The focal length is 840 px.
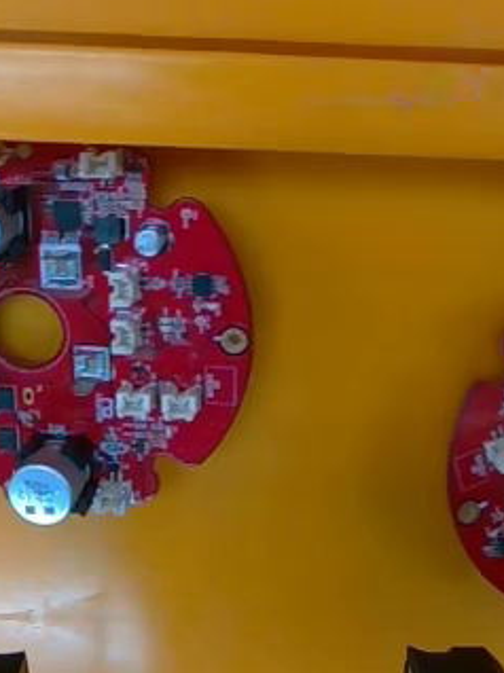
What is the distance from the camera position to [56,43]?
0.413 ft

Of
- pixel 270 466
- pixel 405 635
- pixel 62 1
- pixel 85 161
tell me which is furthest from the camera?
pixel 405 635

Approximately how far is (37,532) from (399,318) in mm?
111

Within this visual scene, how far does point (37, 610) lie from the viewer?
232 millimetres

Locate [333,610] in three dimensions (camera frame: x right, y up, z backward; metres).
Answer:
(0.023, -0.076, -0.238)

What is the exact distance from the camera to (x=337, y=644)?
0.796ft

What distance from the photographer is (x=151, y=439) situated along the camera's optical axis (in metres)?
0.204

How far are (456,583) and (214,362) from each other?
0.100m

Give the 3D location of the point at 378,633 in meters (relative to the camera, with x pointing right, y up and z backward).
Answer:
(0.036, -0.084, -0.242)

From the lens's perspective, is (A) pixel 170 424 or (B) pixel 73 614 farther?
(B) pixel 73 614

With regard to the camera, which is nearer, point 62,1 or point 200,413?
point 62,1

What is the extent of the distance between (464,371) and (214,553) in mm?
83

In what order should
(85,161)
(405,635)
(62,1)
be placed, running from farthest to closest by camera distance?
(405,635) → (85,161) → (62,1)

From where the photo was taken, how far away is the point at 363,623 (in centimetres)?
24.1

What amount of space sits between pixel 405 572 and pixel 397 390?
0.180ft

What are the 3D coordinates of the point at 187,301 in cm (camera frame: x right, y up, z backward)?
(-1.5, 0.8, -19.3)

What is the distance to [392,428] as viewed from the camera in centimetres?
22.1

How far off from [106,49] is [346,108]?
3.9cm

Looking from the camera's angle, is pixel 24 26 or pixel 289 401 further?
pixel 289 401

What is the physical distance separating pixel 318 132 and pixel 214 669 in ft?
0.558

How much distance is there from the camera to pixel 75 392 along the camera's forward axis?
0.642ft

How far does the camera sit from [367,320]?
21.1 cm

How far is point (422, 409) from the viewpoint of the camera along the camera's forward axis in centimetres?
22.0
